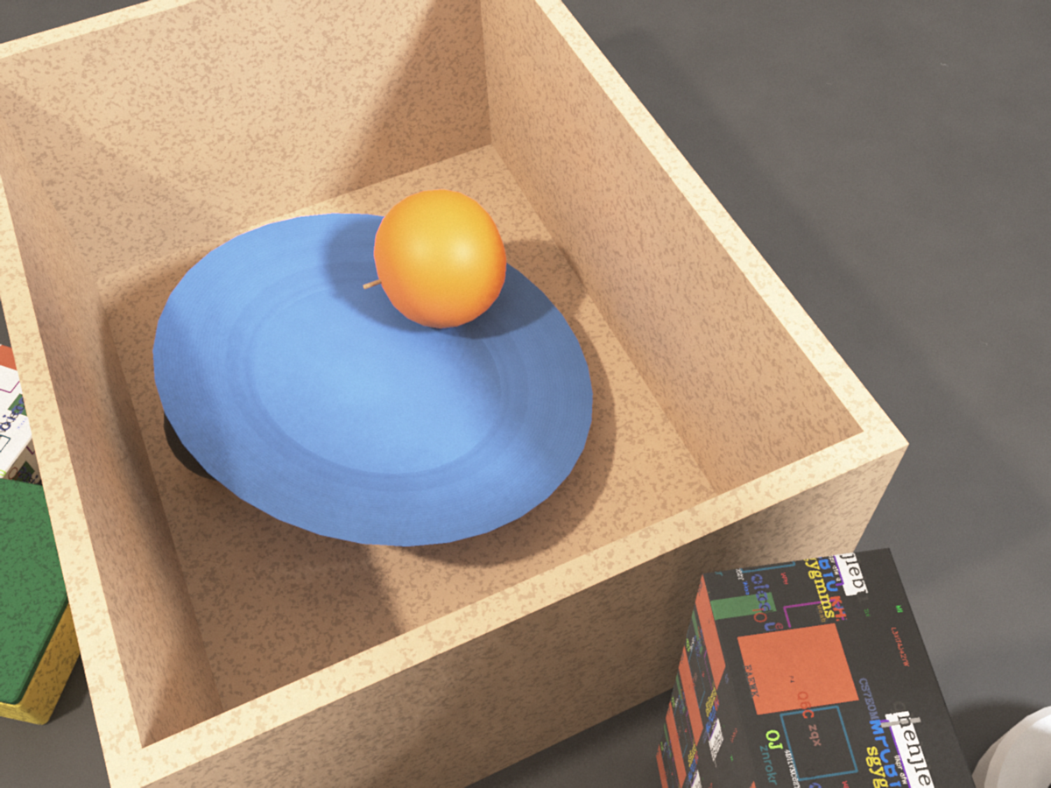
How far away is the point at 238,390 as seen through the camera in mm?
535

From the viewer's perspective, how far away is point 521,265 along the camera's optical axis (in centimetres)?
66.8

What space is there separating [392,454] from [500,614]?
0.627ft

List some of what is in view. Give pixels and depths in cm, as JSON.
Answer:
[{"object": "plate", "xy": [366, 390], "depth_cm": 56.1}]

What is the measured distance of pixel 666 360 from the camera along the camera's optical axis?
1.859 feet

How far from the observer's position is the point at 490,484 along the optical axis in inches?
20.93

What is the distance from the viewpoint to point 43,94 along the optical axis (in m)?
0.563

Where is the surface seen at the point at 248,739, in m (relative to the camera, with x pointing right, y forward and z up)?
(-0.090, 0.340, -0.112)

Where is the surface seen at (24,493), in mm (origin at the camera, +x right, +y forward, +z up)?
(-260, 547, -52)

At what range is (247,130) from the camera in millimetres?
636

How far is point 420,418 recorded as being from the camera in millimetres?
558

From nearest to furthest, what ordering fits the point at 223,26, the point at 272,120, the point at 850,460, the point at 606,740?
the point at 850,460, the point at 606,740, the point at 223,26, the point at 272,120

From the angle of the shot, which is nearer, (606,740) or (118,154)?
(606,740)

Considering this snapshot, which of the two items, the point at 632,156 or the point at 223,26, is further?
the point at 223,26

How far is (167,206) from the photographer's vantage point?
0.654 m

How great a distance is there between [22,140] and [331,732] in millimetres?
393

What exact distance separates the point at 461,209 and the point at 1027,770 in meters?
0.376

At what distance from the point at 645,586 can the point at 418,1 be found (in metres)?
0.393
